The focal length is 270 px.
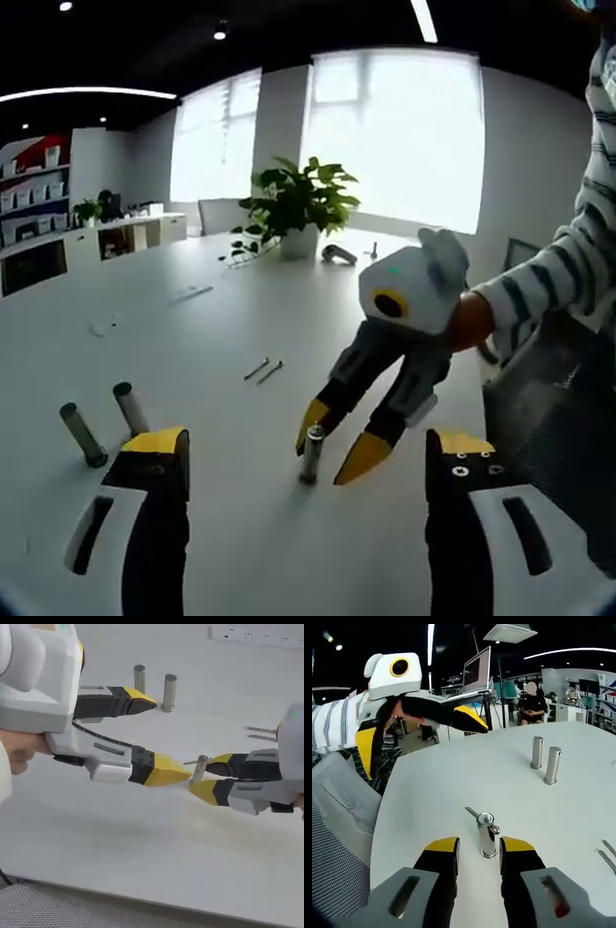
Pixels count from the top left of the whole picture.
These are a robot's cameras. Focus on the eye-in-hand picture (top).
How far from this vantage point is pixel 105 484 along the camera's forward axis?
2.12 inches

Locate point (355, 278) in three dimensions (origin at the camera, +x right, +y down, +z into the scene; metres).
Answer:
(0.139, -0.087, 0.773)

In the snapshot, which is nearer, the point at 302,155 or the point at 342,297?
the point at 342,297

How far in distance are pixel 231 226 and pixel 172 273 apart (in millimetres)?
1154

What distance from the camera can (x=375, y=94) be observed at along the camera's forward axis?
6.469 feet

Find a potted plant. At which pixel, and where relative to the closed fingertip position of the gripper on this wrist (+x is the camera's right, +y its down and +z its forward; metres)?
(291, 207), offset (-0.057, -0.392, 0.733)

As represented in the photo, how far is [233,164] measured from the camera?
300.7 cm

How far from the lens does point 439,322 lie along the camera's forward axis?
0.18 m

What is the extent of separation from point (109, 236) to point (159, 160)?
1.57m

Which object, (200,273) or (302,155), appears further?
(302,155)

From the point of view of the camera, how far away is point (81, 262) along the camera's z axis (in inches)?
76.80

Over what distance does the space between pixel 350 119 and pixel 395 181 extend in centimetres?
78.5

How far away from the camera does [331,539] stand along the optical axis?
0.15 m

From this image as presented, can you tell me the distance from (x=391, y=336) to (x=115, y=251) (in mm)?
4245

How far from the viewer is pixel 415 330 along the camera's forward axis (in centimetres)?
19.4

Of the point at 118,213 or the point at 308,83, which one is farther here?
the point at 118,213

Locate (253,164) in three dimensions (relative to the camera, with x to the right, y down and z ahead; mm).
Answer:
(-613, -1635, 2746)

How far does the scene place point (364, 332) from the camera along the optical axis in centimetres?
23.8
